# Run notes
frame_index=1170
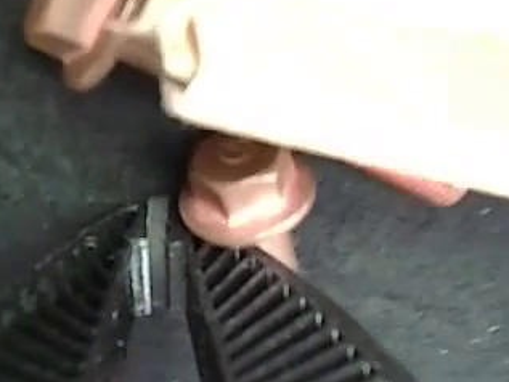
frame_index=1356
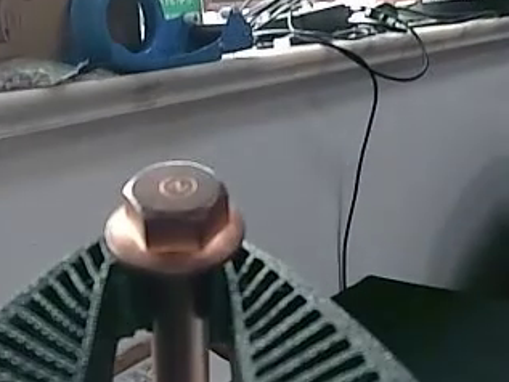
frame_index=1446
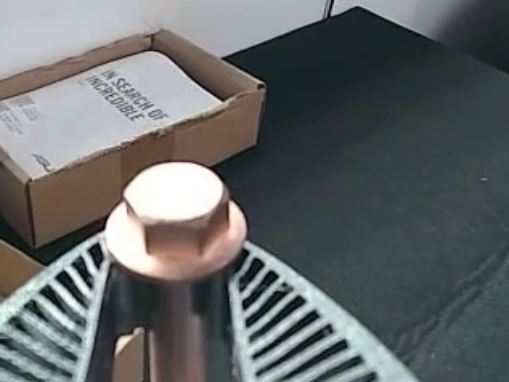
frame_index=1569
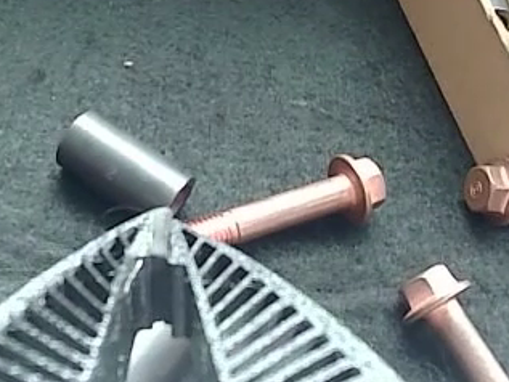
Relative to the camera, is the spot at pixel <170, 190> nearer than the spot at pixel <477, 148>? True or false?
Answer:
True
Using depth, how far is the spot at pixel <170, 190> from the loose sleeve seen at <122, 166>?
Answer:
My estimate is 1.3 cm.
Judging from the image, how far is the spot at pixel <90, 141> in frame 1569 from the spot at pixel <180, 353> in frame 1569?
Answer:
They're about 5.5 cm apart.
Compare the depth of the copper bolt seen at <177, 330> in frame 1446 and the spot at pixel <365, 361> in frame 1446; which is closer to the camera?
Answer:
The spot at pixel <365, 361> in frame 1446, I think.
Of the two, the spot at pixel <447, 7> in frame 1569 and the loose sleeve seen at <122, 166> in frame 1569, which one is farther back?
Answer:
Farther: the spot at pixel <447, 7> in frame 1569
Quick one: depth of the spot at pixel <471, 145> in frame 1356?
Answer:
Around 115.4 cm.
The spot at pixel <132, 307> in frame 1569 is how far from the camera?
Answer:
About 11.9 cm from the camera.
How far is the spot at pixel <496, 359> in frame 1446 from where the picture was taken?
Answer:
That's 43.4 cm.
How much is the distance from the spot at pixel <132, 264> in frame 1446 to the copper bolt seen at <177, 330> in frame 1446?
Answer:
roughly 1.5 cm
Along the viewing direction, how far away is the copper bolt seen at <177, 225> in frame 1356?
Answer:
11.7 cm or so.
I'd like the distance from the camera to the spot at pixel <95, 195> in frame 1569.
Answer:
Its depth is about 18.5 cm.
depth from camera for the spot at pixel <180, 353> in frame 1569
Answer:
About 16.5 cm from the camera.
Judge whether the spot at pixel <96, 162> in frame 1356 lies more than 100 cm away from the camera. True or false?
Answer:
False
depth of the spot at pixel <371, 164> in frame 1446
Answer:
Depth: 56.9 cm.
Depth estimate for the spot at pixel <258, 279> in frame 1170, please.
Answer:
Around 11.1 cm.
